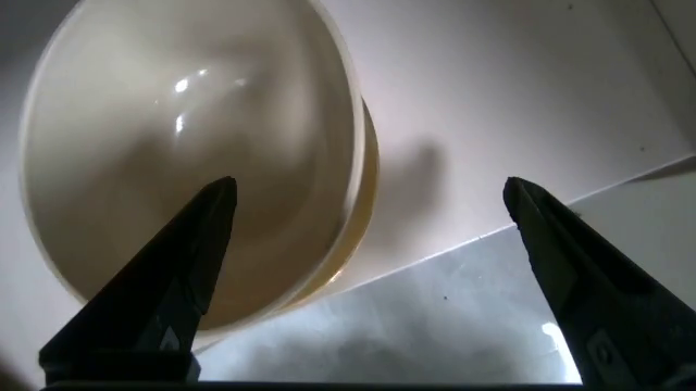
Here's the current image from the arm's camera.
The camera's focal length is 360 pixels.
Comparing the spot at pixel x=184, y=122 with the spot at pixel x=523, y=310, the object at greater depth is the spot at pixel x=523, y=310.
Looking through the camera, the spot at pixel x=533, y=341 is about 56.3 cm away.
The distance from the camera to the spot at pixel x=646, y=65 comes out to 18.1 cm.
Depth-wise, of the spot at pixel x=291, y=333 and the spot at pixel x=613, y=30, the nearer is the spot at pixel x=613, y=30.
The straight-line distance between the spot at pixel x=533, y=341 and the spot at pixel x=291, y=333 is 40.6 cm.
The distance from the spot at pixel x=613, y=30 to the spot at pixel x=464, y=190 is 11.6 cm.
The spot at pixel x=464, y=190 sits 20.8 cm from the camera.
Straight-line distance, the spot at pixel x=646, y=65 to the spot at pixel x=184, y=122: 24.4 cm.
